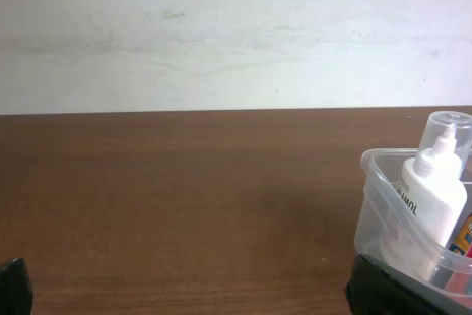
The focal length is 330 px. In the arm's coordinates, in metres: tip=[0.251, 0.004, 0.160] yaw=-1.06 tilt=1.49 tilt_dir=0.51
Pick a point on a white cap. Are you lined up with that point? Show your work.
White cap: at (439, 162)
Going straight down, the gripper lands: below the picture
Error right in the picture ≈ 0.183 m
Error up in the picture ≈ 0.143 m
Picture right, in the arm's axes = (cos(yaw), sin(yaw)) = (cos(-1.06), sin(-1.06)) = (0.489, -0.872)
Picture up, in the arm's axes = (-sin(yaw), cos(yaw)) = (0.872, 0.489)
Move = error right × picture right + error up × picture up = 0.183 × (0.489, -0.872) + 0.143 × (0.872, 0.489) = (0.214, -0.090) m
New position = tip + move = (0.251, 0.004) + (0.214, -0.090) = (0.465, -0.086) m
Distance to move = √(0.214² + (-0.090)²) = 0.232 m
Lined up (within 0.02 m)? 0.232 ≥ 0.02, so no
